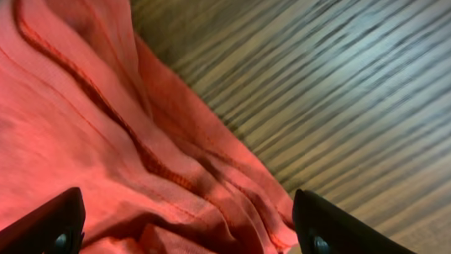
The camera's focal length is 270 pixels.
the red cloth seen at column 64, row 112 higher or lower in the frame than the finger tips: higher
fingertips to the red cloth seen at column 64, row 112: 2.3 inches
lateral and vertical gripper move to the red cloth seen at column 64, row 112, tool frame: 1.9 inches to the left / 1.0 inches up
